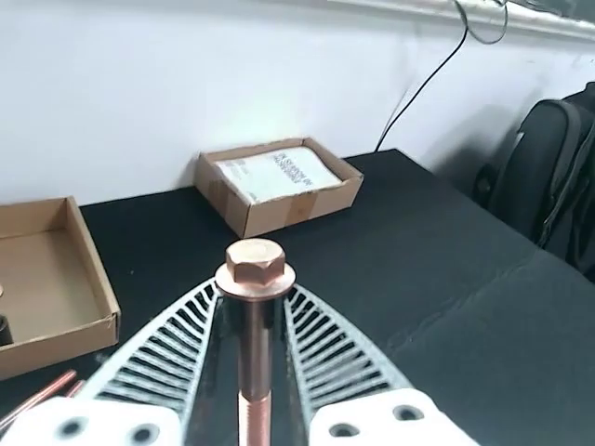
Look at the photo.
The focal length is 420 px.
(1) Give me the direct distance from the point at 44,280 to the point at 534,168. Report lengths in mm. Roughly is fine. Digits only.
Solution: 928
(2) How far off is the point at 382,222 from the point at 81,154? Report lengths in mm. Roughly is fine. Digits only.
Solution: 487
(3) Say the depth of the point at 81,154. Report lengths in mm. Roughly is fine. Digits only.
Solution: 517
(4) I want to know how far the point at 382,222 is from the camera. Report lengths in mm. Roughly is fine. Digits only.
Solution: 751
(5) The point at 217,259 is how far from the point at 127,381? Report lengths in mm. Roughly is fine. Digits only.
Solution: 476
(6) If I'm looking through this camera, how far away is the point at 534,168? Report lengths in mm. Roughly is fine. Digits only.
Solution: 912
